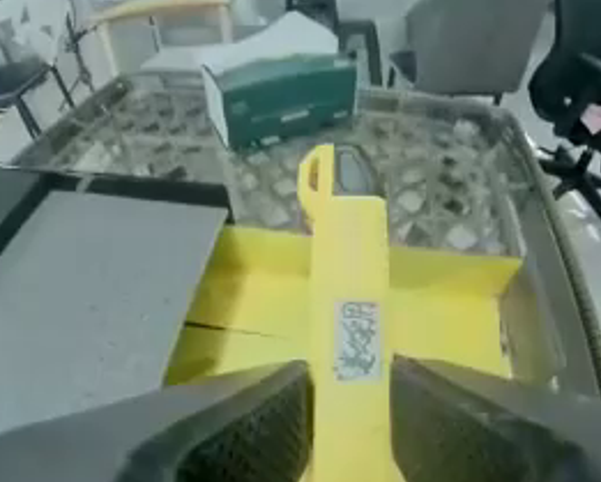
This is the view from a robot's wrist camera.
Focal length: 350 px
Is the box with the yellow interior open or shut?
It is open.

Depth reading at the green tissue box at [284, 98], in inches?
13.7 inches.

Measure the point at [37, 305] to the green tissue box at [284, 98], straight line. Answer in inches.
11.3 inches.

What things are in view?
A yellow tool, a green tissue box, a yellow-lined box, a table, chairs and gripper fingers.

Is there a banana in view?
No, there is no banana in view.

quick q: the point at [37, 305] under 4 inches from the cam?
No.

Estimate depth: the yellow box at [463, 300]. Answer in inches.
9.6 inches.

